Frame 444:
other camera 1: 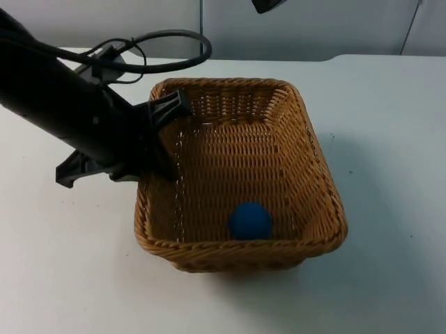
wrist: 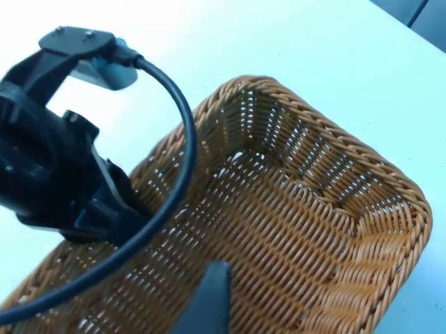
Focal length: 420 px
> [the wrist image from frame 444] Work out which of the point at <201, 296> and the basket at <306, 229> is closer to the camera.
point at <201, 296>
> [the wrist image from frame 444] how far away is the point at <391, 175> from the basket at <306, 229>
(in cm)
9.2
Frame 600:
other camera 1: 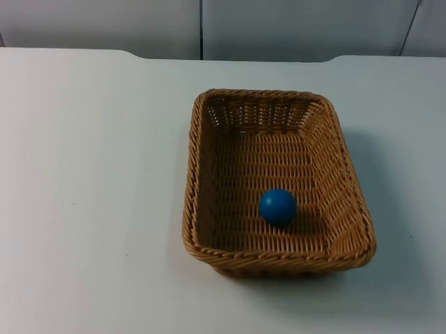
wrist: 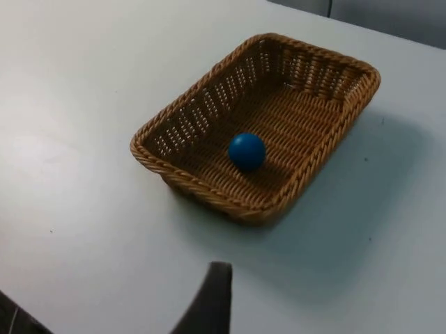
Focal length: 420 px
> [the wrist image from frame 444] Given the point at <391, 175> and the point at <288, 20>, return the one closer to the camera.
point at <391, 175>
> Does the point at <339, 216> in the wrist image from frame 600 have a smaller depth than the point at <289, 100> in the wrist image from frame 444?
no
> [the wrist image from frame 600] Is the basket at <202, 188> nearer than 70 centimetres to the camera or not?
yes
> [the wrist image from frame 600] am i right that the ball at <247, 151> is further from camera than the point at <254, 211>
yes
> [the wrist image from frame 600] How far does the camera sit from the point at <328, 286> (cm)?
41.7
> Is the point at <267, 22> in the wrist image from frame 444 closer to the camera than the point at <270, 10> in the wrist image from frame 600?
yes
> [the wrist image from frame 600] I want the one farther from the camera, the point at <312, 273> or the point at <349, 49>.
point at <349, 49>
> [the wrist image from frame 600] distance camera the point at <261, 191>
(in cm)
48.5
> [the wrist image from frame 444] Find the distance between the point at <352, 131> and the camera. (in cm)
42.8
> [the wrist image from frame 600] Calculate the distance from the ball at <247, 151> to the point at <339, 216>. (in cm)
12.5
